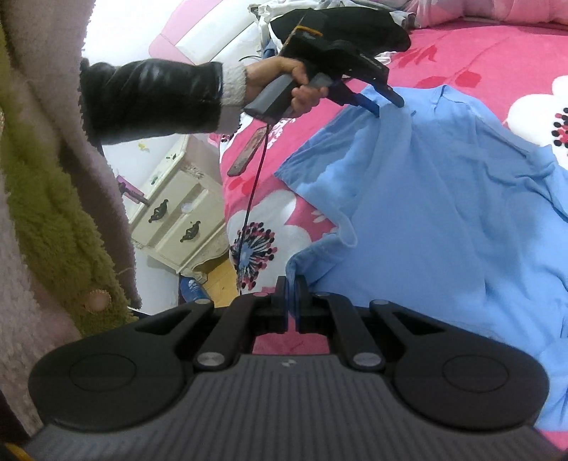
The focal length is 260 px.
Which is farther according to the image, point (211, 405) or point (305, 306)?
point (305, 306)

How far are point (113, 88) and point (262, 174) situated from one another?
368 millimetres

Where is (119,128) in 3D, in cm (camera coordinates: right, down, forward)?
(-22.1, -12.8, 28.7)

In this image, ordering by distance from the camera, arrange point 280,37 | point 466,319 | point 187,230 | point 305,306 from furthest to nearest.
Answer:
1. point 187,230
2. point 280,37
3. point 466,319
4. point 305,306

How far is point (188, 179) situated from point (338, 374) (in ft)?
3.93

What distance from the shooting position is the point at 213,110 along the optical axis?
1.017 ft

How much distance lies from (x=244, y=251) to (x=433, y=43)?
23.07 inches

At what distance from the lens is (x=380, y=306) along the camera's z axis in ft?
0.28

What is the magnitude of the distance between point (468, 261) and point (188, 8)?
4.539ft

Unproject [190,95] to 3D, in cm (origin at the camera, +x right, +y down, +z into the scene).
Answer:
(-11.8, -16.1, 28.9)

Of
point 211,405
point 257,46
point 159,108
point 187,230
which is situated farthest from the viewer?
point 187,230

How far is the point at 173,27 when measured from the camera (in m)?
0.91

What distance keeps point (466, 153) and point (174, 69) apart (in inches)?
15.11

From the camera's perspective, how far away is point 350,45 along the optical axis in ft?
0.91

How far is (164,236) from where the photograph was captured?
1.30 meters

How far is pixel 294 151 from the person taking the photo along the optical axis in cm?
50.0

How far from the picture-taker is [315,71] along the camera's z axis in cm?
31.1

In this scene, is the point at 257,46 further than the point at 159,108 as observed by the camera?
Yes

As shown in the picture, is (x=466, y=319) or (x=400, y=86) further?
(x=400, y=86)

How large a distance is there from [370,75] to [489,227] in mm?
244

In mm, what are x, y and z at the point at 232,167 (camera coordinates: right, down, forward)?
(-142, -157, 715)

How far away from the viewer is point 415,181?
0.947ft

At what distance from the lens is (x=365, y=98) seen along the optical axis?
1.200ft
